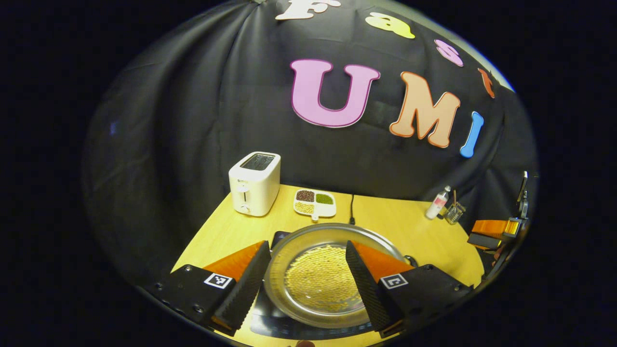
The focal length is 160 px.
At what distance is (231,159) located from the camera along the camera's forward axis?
1.965 ft

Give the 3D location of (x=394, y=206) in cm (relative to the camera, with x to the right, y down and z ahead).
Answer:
(37.7, 14.8, 60.8)

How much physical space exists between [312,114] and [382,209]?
50.5 centimetres

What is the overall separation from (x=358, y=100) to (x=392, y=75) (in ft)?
0.64

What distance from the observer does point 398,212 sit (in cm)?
57.0

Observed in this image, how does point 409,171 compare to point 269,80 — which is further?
point 409,171

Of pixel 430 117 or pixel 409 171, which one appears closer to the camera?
pixel 430 117

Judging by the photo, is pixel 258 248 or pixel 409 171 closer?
pixel 258 248

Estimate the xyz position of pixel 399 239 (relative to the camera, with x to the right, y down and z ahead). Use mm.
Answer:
(310, 242, 426)

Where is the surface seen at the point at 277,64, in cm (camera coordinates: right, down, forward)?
(-12.2, -47.9, 42.0)

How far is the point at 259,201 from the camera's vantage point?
426mm

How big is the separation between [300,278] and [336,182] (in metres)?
0.47

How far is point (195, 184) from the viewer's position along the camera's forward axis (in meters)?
0.49

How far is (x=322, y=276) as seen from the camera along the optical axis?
239 millimetres

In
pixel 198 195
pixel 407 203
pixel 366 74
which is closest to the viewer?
pixel 366 74

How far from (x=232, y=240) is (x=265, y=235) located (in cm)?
9.7

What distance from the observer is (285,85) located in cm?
46.2

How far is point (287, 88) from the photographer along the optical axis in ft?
1.54

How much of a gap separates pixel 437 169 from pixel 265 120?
790 mm

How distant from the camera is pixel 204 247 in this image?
0.970ft

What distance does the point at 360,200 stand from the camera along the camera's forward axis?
2.060ft

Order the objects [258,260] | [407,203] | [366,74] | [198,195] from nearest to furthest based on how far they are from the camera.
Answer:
[258,260]
[366,74]
[198,195]
[407,203]

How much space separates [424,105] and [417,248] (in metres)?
0.61
